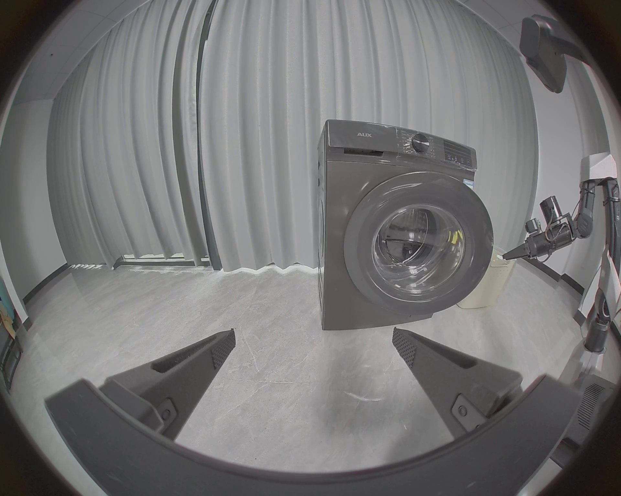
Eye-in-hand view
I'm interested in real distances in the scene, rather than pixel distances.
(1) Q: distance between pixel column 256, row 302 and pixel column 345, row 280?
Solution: 23.4 inches.
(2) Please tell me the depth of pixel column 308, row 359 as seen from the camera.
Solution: 24.1 inches.
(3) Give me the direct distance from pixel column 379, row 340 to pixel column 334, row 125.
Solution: 33.8 inches.
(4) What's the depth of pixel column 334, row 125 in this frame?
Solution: 16.0 inches.
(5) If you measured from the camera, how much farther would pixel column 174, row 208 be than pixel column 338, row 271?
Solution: 15.9 inches.
